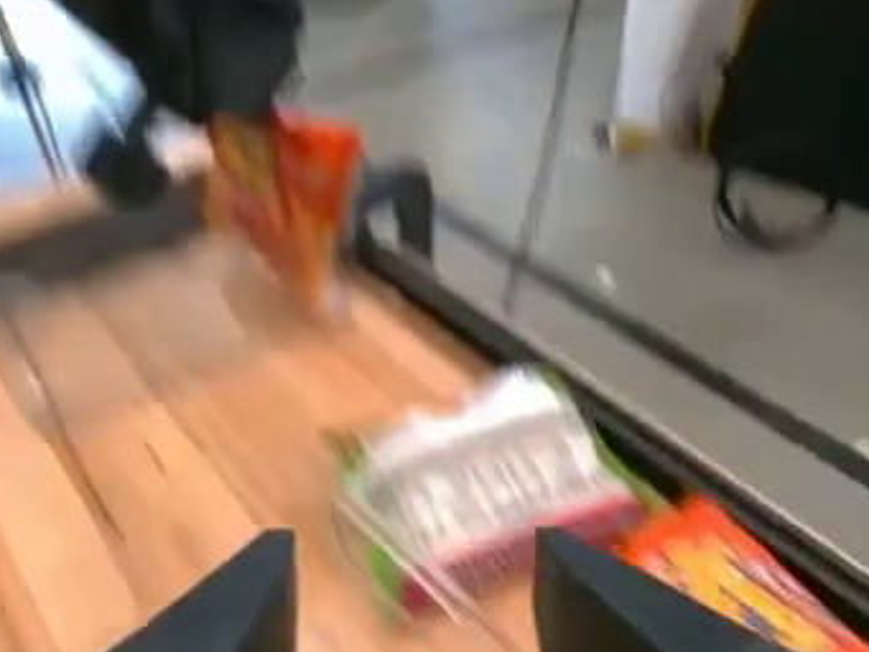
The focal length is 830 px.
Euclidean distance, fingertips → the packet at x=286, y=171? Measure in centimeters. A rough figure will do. 44 centimeters
